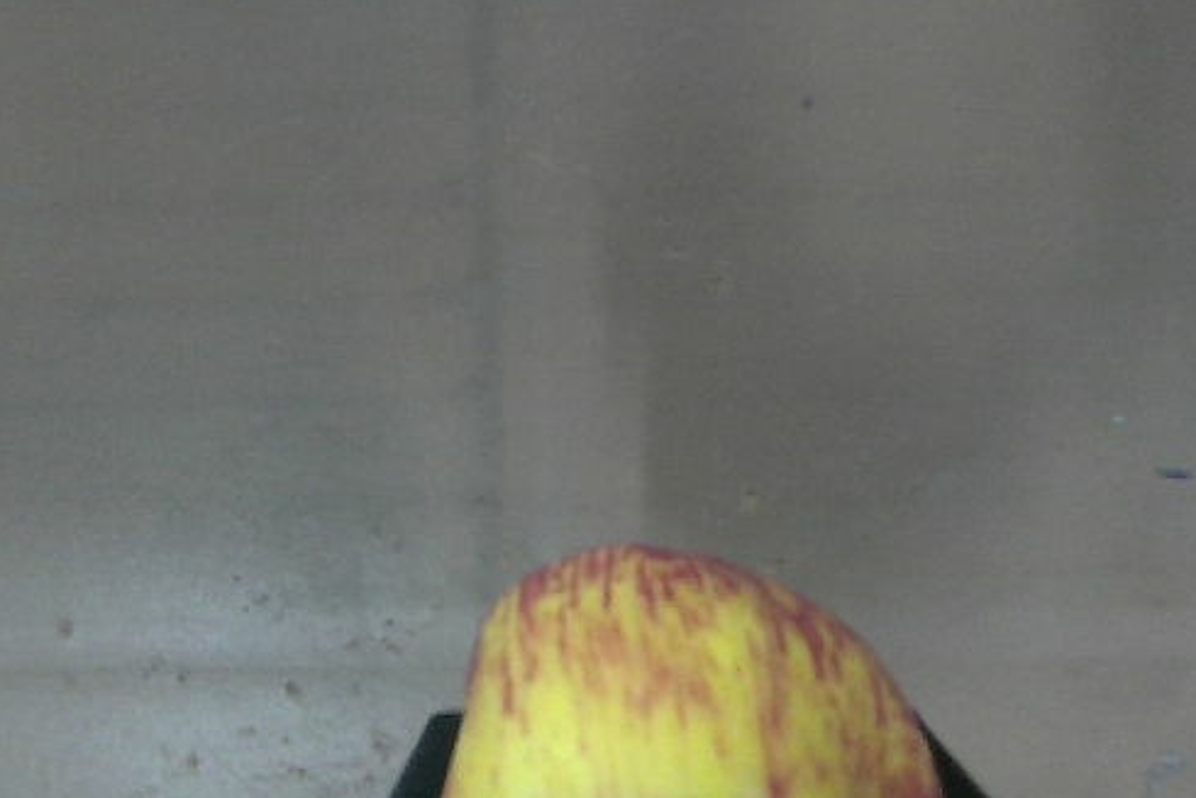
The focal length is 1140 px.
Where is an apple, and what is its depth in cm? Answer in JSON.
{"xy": [691, 762], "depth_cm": 10.7}
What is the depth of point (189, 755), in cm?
22.7
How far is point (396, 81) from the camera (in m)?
0.217
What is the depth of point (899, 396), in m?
0.221
